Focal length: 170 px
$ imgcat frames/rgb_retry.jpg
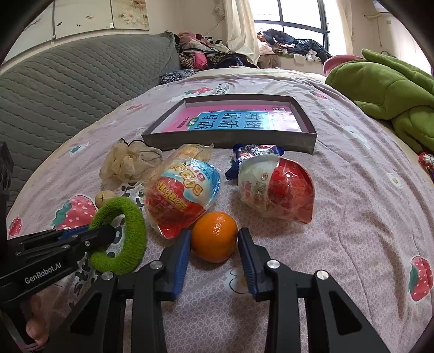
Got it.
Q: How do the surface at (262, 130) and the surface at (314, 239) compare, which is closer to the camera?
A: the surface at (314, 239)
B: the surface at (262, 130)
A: A
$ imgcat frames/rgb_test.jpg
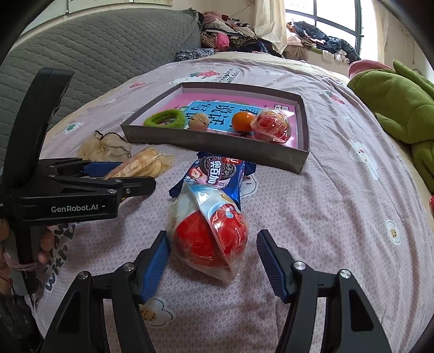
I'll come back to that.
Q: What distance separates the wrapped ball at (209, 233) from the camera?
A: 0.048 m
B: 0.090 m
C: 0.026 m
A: B
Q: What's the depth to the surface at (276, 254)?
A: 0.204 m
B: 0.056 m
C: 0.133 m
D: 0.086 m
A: D
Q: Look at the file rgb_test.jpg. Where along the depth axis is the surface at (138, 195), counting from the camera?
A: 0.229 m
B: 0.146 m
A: B
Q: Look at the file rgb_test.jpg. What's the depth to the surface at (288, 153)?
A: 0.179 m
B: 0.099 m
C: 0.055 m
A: A
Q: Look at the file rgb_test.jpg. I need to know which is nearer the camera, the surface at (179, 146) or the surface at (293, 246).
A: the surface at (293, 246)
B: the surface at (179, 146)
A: A
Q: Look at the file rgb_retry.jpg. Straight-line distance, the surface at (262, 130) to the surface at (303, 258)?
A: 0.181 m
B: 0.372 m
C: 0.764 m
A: A
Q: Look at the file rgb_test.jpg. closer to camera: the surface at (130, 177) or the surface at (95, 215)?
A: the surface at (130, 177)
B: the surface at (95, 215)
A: B
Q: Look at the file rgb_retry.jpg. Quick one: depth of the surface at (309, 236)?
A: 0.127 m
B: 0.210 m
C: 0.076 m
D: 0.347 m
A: A
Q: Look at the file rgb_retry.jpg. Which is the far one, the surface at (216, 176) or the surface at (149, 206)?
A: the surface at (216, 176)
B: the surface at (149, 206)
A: A
